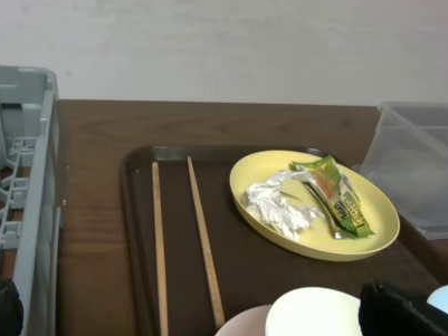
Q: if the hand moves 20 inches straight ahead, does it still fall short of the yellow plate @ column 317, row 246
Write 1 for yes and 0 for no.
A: 0
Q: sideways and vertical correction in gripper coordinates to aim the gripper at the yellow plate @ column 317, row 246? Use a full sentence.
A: The sideways and vertical offset from the gripper's axis to the yellow plate @ column 317, row 246 is 128 millimetres right and 151 millimetres down.
